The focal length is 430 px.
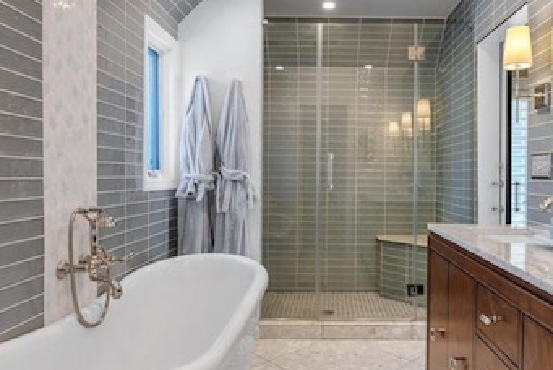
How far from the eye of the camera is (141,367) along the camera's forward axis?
6.56 ft

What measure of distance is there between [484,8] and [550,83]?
1.06 meters

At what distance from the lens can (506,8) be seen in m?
2.40

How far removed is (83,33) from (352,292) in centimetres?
277

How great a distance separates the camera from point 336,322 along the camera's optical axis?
3026mm

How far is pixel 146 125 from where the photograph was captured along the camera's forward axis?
2640 millimetres

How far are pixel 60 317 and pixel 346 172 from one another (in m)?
2.46

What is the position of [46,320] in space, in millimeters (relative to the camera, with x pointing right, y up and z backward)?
(-811, -488, -1664)

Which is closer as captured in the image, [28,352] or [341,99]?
[28,352]

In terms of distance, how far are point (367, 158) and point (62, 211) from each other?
8.23ft

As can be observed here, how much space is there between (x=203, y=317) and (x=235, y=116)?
133 cm

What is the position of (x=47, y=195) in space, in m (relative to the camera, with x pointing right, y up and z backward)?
(-0.82, -0.04, -1.68)

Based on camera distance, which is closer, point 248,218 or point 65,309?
point 65,309

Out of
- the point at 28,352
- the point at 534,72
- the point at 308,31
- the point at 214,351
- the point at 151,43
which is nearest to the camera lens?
the point at 214,351

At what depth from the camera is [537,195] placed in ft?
6.86

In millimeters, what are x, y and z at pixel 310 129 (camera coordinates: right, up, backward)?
(311, 468, -3536)

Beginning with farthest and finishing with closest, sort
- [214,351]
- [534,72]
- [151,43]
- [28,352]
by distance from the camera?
1. [151,43]
2. [534,72]
3. [28,352]
4. [214,351]

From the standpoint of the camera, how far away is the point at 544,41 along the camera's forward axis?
2.00 meters

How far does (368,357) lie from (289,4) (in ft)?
8.85

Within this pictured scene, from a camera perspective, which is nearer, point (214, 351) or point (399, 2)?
point (214, 351)

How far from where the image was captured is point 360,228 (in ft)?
12.2

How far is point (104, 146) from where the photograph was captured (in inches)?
84.0

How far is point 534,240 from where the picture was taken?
1493 mm
